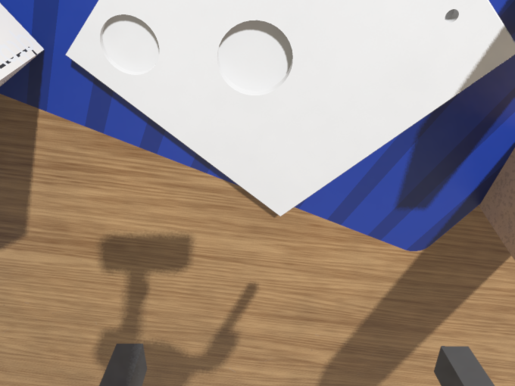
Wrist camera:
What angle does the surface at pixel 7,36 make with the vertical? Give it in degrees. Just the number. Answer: 0
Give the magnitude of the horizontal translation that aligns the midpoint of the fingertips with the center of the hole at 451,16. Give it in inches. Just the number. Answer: 3.5
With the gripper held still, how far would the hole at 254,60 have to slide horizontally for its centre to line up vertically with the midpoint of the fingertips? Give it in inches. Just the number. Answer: 1.3
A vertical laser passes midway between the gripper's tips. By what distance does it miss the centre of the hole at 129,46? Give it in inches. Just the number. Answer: 3.3
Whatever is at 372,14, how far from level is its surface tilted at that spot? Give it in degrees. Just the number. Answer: 0
